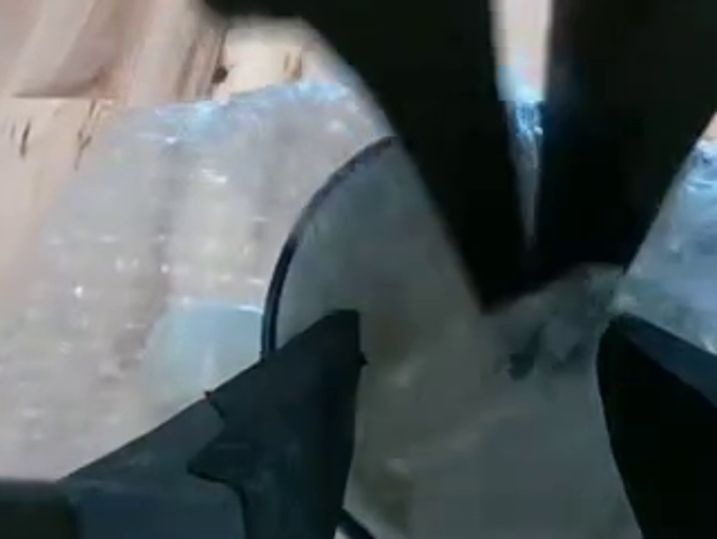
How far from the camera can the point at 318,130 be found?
0.829 feet

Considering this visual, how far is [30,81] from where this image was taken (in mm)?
280

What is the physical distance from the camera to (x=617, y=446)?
0.097 m

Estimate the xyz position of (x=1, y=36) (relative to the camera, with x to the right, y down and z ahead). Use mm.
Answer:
(-142, -93, 293)

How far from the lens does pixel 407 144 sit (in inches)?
3.82

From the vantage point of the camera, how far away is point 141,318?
0.229 meters

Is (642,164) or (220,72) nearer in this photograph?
(642,164)

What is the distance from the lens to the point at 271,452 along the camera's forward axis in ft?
0.228

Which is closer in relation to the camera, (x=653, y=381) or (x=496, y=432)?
(x=653, y=381)

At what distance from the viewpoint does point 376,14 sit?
0.282 ft

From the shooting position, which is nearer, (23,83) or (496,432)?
(496,432)

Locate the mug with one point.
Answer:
(432, 372)

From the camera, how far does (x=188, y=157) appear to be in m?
0.256

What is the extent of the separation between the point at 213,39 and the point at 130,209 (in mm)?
79

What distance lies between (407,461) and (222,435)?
0.053 m

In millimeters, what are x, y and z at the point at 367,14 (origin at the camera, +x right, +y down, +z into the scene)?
(1, -31, 86)

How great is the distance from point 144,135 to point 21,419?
10.3 centimetres

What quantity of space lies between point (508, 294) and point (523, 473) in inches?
1.12
